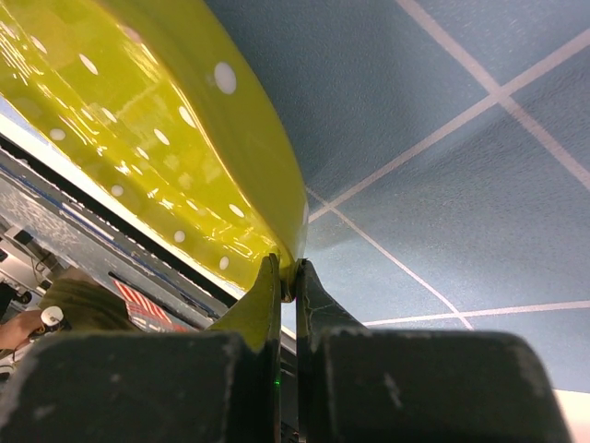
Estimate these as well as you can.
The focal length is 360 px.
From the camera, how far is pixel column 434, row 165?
Around 11.3 cm.

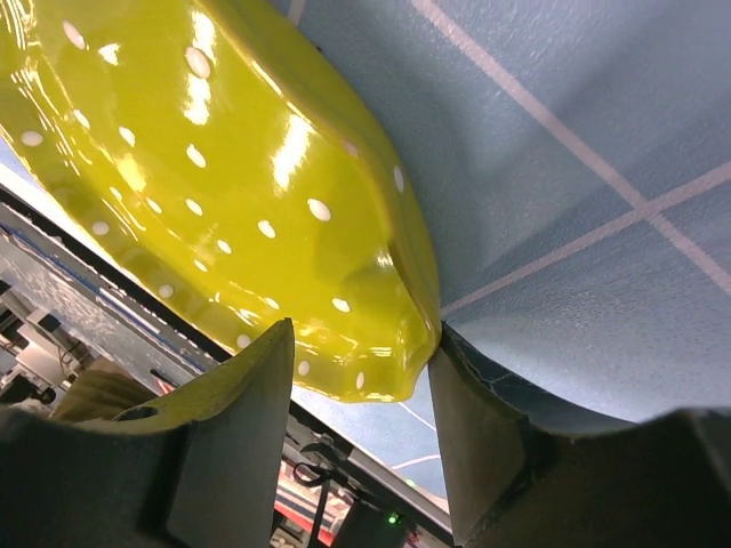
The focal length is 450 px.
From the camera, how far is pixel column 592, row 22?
Around 7.0 cm.

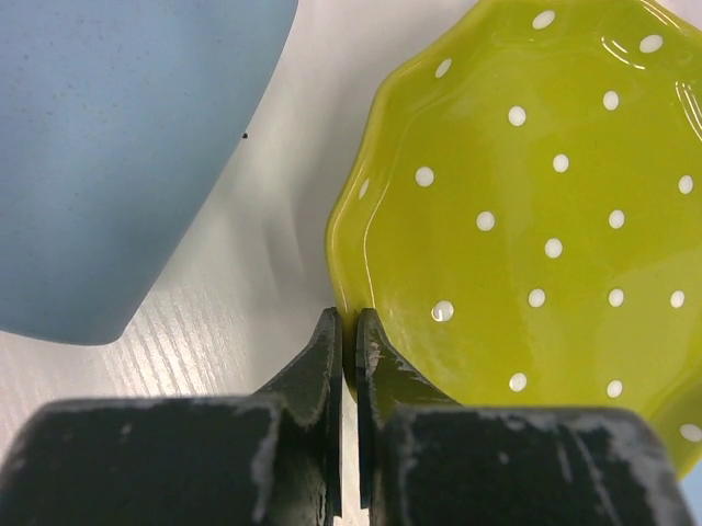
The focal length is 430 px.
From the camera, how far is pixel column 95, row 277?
Around 8.9 cm.

